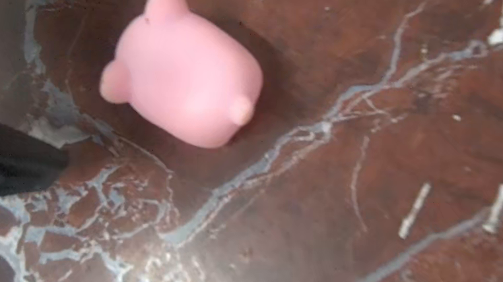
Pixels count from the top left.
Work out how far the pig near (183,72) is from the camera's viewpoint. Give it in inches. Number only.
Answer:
5
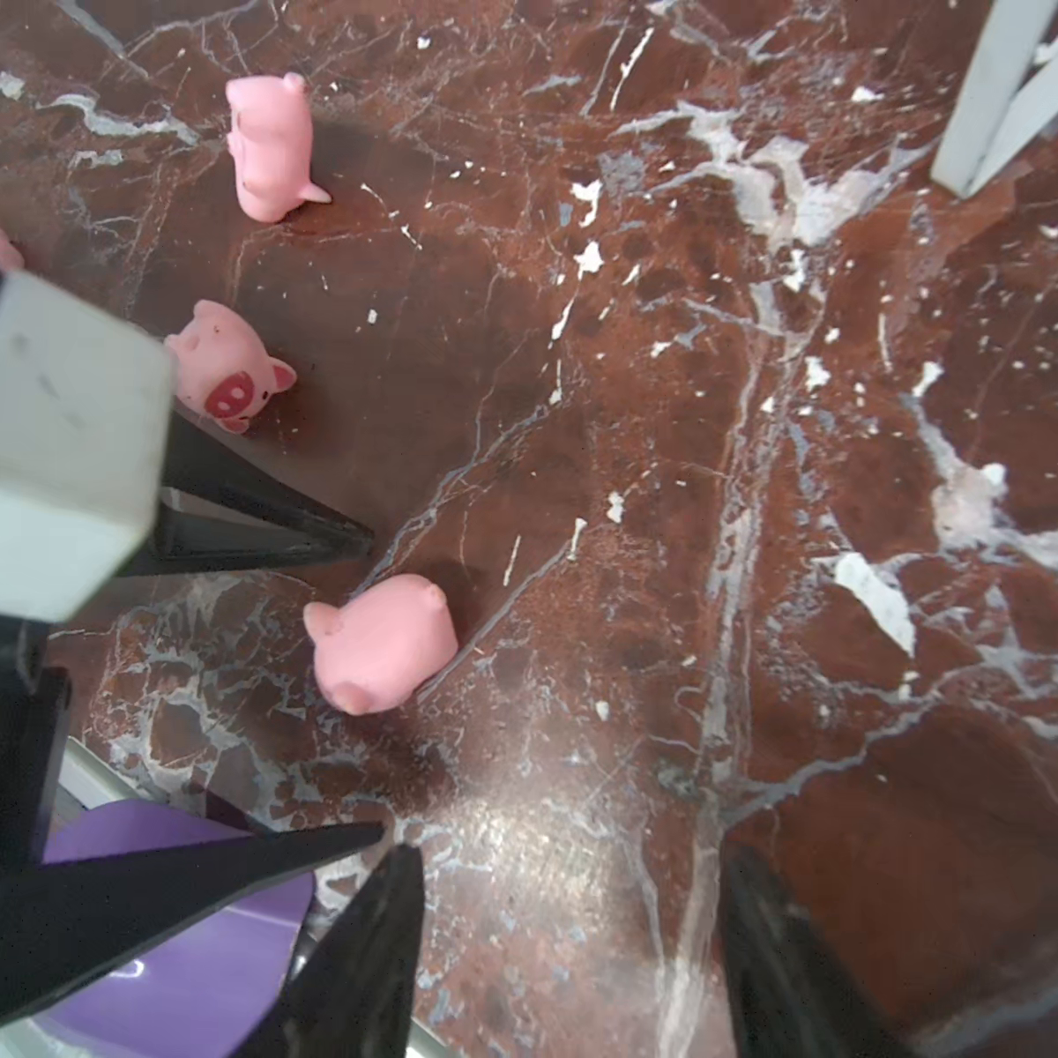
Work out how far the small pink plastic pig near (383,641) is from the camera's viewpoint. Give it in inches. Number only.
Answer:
6
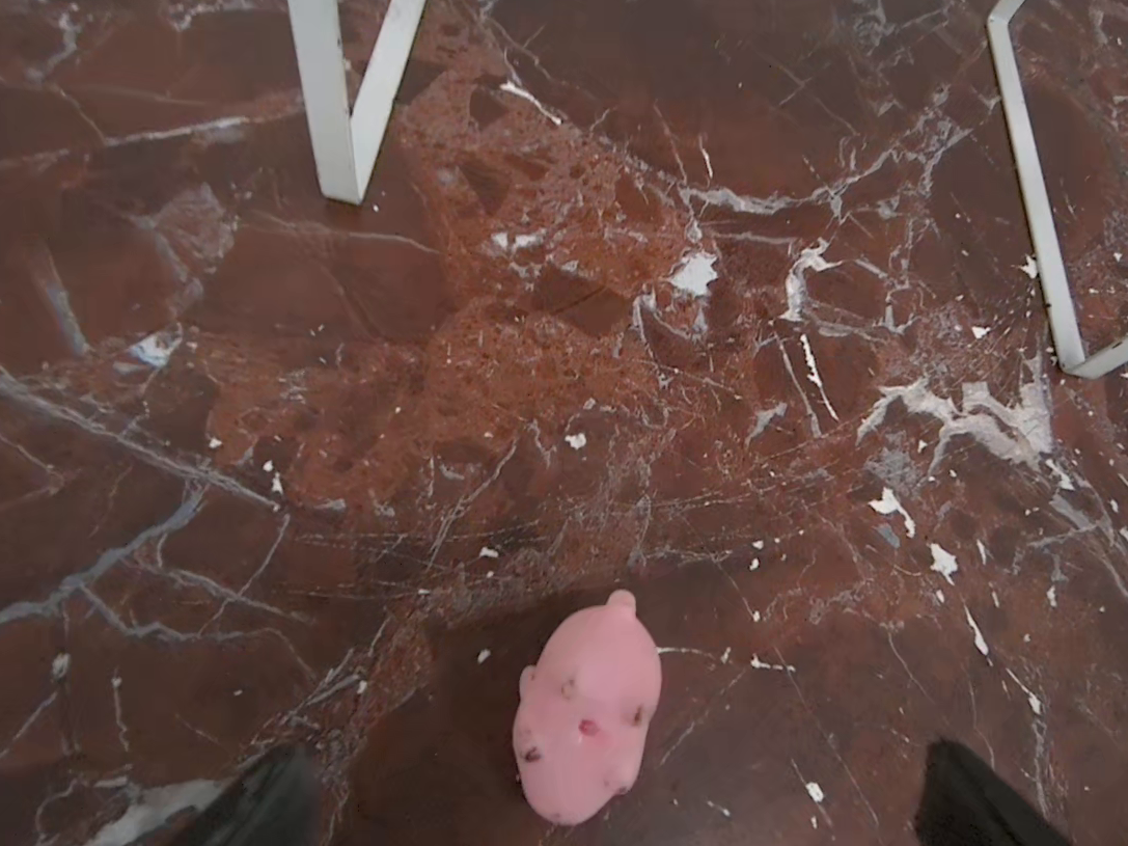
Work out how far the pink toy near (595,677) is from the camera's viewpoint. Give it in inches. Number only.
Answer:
6
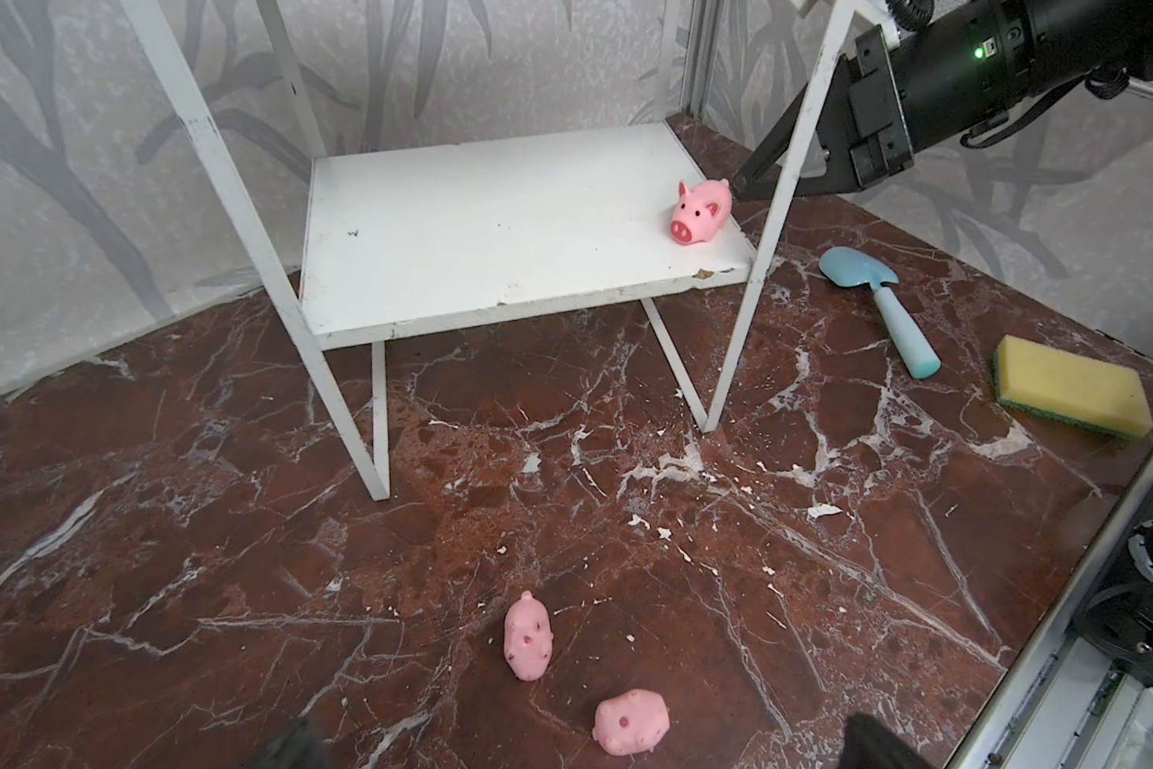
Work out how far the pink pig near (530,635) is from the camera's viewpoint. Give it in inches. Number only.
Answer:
13
